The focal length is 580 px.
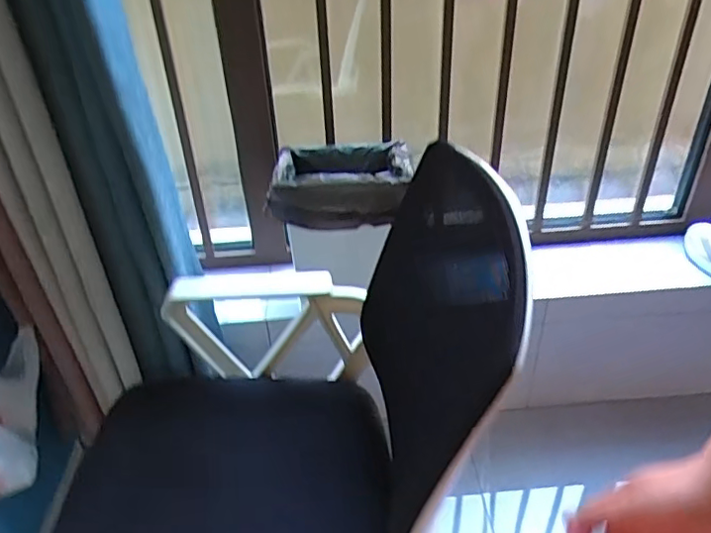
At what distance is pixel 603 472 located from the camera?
5.091 ft

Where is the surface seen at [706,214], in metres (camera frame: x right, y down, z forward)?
(0.791, -0.117, 1.317)

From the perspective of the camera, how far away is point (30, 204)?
91.4 centimetres

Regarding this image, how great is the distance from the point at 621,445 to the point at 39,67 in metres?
1.494

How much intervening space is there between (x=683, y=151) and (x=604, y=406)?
620mm

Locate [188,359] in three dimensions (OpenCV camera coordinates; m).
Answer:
(-0.293, 0.162, 1.026)

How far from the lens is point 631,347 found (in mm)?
1268

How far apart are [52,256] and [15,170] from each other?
0.502 ft

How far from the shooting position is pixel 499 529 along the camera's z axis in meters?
2.213

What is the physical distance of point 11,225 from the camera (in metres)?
0.923

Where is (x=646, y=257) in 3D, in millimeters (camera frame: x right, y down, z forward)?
(658, -21, 1323)

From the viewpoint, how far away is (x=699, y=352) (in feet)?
4.272

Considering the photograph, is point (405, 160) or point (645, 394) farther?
point (645, 394)

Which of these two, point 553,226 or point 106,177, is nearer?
point 106,177

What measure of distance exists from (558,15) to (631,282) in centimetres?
61.1

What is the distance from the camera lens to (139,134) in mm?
913

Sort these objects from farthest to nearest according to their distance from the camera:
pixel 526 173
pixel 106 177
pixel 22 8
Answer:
1. pixel 526 173
2. pixel 106 177
3. pixel 22 8

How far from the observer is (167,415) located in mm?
932

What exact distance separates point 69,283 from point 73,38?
0.408 metres

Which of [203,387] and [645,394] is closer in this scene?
[203,387]

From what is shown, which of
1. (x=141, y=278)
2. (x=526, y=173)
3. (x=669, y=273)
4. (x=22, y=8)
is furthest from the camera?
(x=526, y=173)

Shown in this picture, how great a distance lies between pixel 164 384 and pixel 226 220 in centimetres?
124.7

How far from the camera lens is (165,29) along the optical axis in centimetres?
126.6
